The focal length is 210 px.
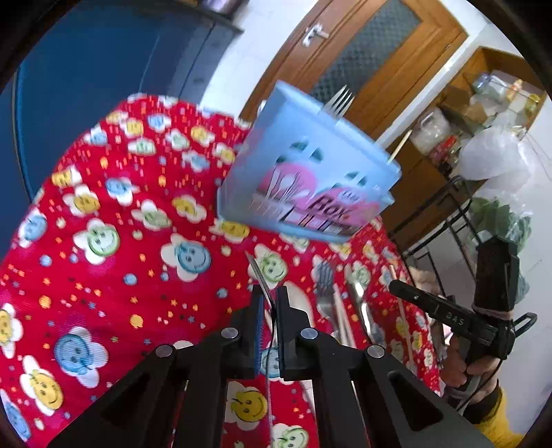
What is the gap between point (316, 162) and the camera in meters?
0.168

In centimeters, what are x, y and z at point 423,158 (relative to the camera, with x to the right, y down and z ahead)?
(79.0, -40.7, 85.3)

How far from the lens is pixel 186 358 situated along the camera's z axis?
0.065 meters

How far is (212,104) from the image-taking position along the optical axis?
1.198 meters

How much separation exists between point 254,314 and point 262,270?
0.095 metres

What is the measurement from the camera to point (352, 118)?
1174mm

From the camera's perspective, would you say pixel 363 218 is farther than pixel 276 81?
No

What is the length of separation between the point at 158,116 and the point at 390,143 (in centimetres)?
138.1

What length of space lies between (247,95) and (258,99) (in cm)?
8.8

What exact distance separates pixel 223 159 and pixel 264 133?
0.470 feet

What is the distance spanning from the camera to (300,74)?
100.1 cm

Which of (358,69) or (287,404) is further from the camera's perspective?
(358,69)

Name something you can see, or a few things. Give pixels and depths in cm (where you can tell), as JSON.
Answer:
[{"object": "fork", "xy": [340, 100], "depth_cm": 18.3}, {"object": "red smiley tablecloth", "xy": [103, 241], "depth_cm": 12.2}, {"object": "light blue utensil box", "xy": [304, 179], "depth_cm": 18.0}, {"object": "thin flat metal utensil handle", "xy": [257, 272]}, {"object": "cluttered shelf", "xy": [483, 114]}, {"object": "wooden door", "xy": [362, 62]}]

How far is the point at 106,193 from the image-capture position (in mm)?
155

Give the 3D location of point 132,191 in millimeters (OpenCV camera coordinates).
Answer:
(-137, -44, 174)

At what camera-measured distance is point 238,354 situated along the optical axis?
0.238ft

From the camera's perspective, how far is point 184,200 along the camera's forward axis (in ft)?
0.681
